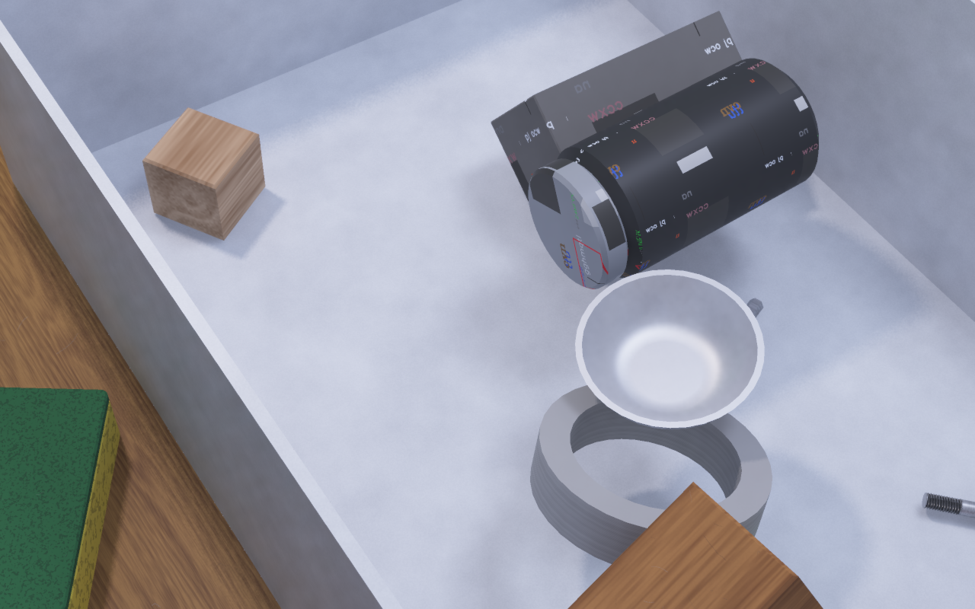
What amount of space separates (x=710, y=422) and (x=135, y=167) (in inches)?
14.48

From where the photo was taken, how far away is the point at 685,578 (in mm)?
500

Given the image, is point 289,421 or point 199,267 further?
point 199,267

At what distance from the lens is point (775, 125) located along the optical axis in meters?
0.665

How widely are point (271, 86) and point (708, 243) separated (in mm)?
279

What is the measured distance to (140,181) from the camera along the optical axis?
77.4cm

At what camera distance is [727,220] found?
2.214 ft

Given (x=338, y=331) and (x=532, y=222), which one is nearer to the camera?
(x=338, y=331)

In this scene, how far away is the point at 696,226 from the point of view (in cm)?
65.9

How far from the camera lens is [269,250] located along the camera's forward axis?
0.748 metres

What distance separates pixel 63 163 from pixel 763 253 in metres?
0.380

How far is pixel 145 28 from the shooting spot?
2.442 ft

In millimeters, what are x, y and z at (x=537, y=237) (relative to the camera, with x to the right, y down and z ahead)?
(28, -37, 762)

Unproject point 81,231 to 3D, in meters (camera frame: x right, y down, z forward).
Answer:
(-0.190, -0.034, 0.638)

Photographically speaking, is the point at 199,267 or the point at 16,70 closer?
the point at 16,70

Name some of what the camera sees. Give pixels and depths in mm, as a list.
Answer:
- bowl (669, 349): 634 mm
- bolt (949, 505): 659 mm

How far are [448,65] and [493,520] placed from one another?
31.5cm

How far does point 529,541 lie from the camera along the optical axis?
64.8cm
